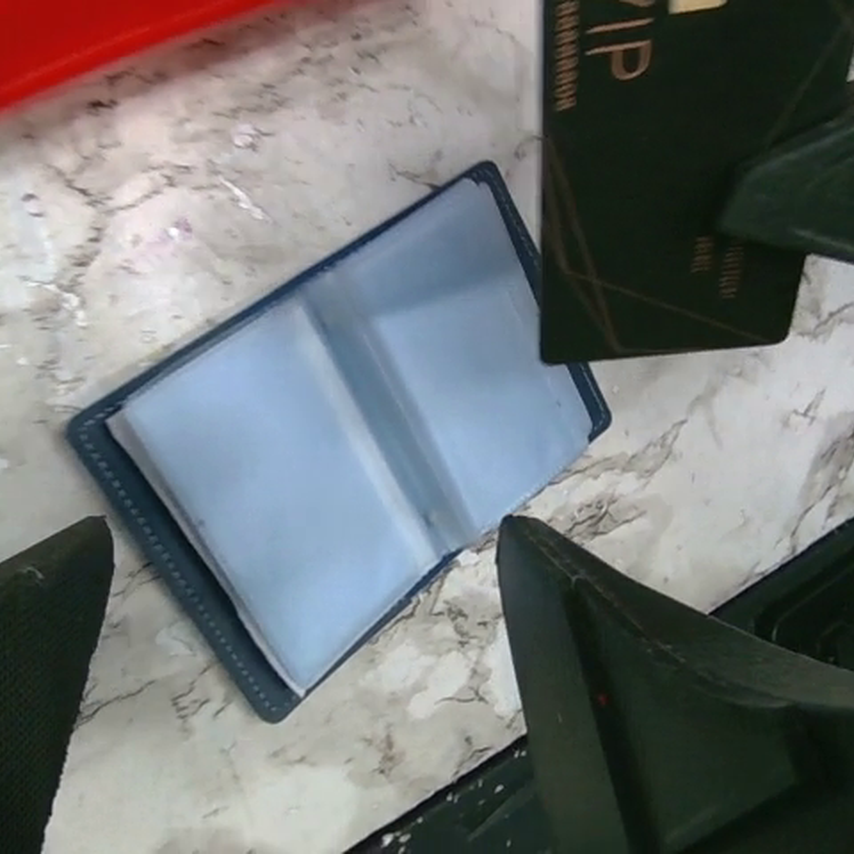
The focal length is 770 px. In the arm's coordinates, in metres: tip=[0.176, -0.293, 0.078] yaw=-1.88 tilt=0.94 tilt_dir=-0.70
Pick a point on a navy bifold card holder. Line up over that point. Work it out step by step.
Navy bifold card holder: pixel (326, 445)
Going straight down, the gripper lands at: (206, 502)
Offset right in the image ≈ 0.037 m
Offset up in the image ≈ 0.014 m
Image right, in the arm's axes = (cos(yaw), sin(yaw)) = (cos(-1.88), sin(-1.88)) = (-0.304, -0.953)
Image up, in the arm's axes = (-sin(yaw), cos(yaw)) = (0.953, -0.304)
Move = offset right × image right + offset up × image up = 0.037 × (-0.304, -0.953) + 0.014 × (0.953, -0.304) = (0.002, -0.040) m
Target = tip + move = (0.176, -0.293) + (0.002, -0.040) = (0.178, -0.333) m
Length of the move = √(0.002² + (-0.040)²) = 0.040 m
Lined up before moving (within 0.02 m)? 0.040 ≥ 0.02, so no
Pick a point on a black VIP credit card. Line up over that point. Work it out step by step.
Black VIP credit card: pixel (687, 80)
Going straight down, the gripper lands at: (206, 502)
Offset right in the image ≈ 0.056 m
Offset up in the image ≈ 0.082 m
Image right, in the arm's axes = (cos(yaw), sin(yaw)) = (cos(-1.88), sin(-1.88)) = (-0.304, -0.953)
Image up, in the arm's axes = (-sin(yaw), cos(yaw)) = (0.953, -0.304)
Move = offset right × image right + offset up × image up = 0.056 × (-0.304, -0.953) + 0.082 × (0.953, -0.304) = (0.061, -0.078) m
Target = tip + move = (0.176, -0.293) + (0.061, -0.078) = (0.237, -0.371) m
Length of the move = √(0.061² + (-0.078)²) = 0.099 m
Lined up before moving (within 0.02 m)? 0.099 ≥ 0.02, so no
